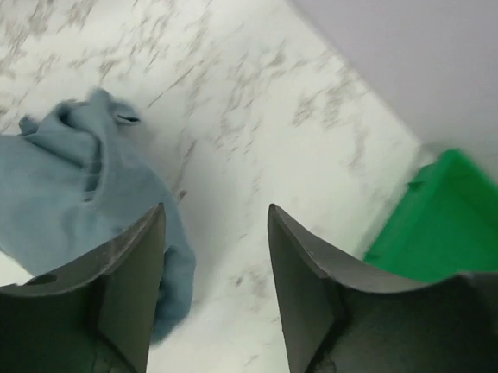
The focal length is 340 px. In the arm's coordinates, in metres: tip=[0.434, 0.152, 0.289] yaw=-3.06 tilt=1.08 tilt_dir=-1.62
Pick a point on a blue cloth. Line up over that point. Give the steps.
Blue cloth: at (50, 192)
Spot straight below the gripper: (164, 230)
Gap right in the image ≈ -0.112 m
Gap up in the image ≈ 0.032 m
Image right, in the arm's axes = (cos(yaw), sin(yaw)) = (cos(-3.06), sin(-3.06)) = (-0.997, -0.082)
Image up, in the arm's axes = (-sin(yaw), cos(yaw)) = (0.082, -0.997)
Move = gap right * image right + gap up * image up = -0.112 * (-0.997, -0.082) + 0.032 * (0.082, -0.997) = (0.114, -0.023) m
Goal = tip + move = (0.434, 0.152) + (0.114, -0.023) = (0.548, 0.129) m
Length of the move = sqrt(0.114^2 + (-0.023)^2) = 0.116 m
Lined up to begin with (within 0.02 m)? 0.116 >= 0.02, so no
